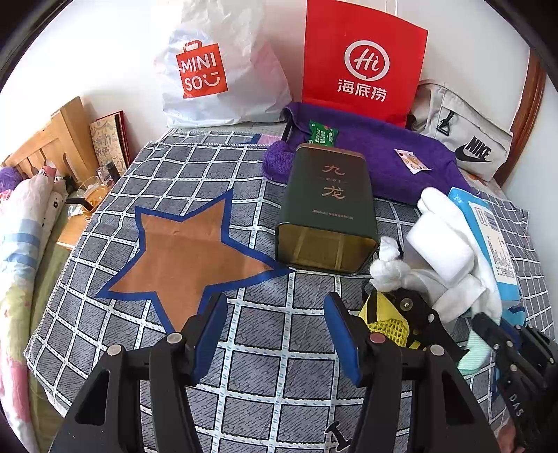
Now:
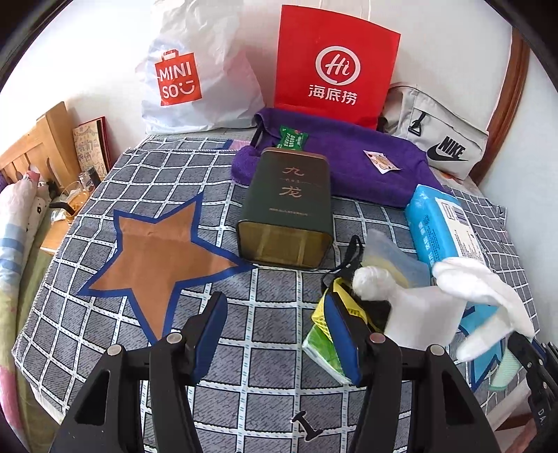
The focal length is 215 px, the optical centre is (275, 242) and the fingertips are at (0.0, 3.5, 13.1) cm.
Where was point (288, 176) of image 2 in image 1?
[328, 175]
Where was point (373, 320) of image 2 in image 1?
[412, 329]
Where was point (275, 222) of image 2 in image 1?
[319, 226]
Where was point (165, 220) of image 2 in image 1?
[192, 218]
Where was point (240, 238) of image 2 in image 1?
[278, 241]
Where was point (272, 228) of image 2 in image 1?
[311, 230]
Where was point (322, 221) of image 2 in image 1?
[367, 225]
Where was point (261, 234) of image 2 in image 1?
[298, 236]
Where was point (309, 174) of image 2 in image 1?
[349, 173]
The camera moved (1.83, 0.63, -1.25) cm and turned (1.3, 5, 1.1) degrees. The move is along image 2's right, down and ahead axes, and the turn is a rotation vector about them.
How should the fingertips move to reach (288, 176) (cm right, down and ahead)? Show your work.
Match in image 1: (328, 175)
Lens distortion: too large to triangulate
Depth ≈ 20.0 cm
Right of the camera ≈ 1.2 cm
Down from the camera ≈ -6.4 cm
Offset = (right, down, depth) - fingertips = (1.2, -6.4, 20.0) - (0.0, 3.5, 13.1) = (1.2, -9.9, 6.9) cm
Between the fingers? no
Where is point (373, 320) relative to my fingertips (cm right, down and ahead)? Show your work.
Match in image 1: (412, 329)
Lens distortion: too large to triangulate
Depth ≈ 14.6 cm
Right of the camera ≈ 7.6 cm
Down from the camera ≈ 6.0 cm
Offset = (right, down, depth) - fingertips = (7.6, 6.0, 14.6) - (0.0, 3.5, 13.1) = (7.6, 2.5, 1.5) cm
Between the fingers? no
